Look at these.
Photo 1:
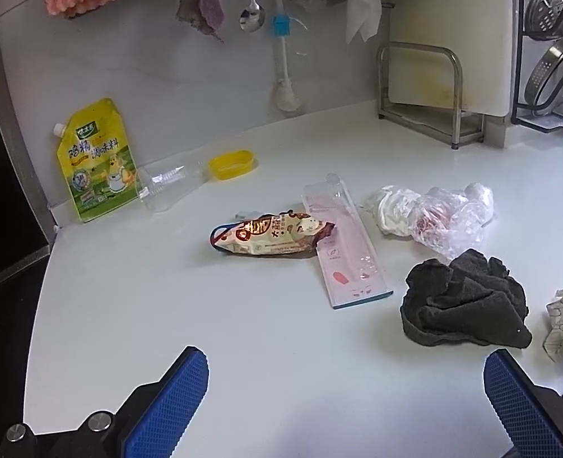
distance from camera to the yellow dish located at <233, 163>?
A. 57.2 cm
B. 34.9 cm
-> A
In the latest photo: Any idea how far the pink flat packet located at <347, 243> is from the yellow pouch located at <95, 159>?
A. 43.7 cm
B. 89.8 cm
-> A
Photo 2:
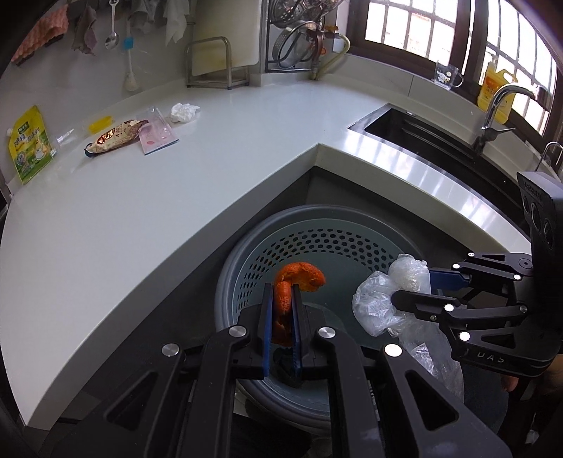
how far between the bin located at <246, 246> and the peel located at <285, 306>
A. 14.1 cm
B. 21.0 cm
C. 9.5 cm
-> A
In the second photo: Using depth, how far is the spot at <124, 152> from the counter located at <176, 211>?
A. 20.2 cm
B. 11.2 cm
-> A
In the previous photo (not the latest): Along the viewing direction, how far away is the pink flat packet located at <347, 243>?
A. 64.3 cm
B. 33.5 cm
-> B
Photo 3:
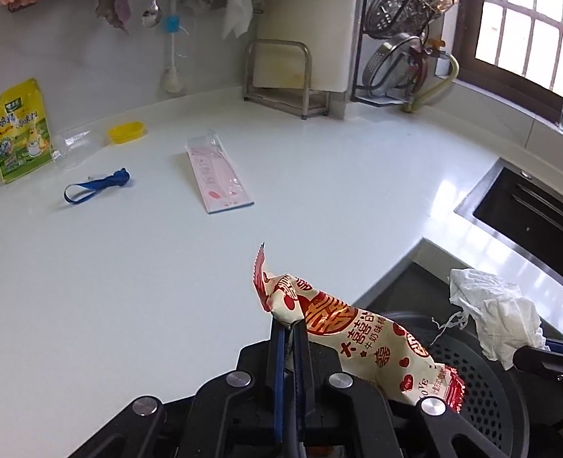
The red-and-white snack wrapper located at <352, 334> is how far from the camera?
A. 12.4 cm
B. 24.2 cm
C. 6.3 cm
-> A
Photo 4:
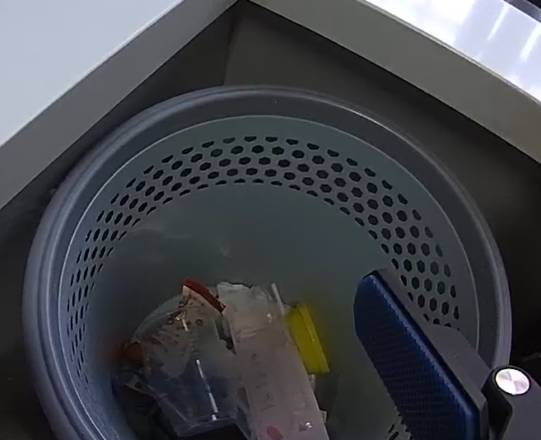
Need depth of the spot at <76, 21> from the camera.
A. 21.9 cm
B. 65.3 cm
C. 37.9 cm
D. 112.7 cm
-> A
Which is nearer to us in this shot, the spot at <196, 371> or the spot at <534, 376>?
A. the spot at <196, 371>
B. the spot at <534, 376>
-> B
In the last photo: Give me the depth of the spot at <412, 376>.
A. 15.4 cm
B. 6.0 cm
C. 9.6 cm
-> C
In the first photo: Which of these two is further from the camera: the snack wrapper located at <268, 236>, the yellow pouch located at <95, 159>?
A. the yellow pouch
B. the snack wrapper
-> A
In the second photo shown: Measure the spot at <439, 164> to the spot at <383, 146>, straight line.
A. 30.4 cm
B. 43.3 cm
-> B
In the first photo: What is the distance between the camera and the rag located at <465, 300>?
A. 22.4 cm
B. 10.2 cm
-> A
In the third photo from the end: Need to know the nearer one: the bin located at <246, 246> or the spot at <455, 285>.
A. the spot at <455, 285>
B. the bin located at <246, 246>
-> A
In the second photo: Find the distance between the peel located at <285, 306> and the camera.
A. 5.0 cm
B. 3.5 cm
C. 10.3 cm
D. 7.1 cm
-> C
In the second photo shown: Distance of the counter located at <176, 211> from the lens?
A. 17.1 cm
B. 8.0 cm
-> A
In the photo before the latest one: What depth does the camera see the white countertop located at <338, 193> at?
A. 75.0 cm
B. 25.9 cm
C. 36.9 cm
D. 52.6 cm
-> C
